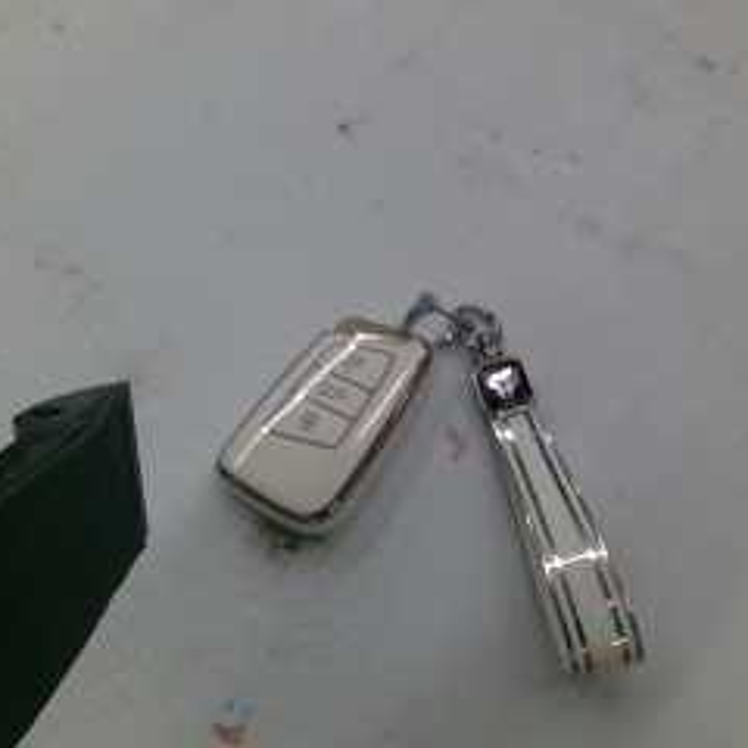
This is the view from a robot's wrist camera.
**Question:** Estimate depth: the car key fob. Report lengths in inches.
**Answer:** 7.4in

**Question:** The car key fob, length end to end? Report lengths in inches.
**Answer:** 2.7in

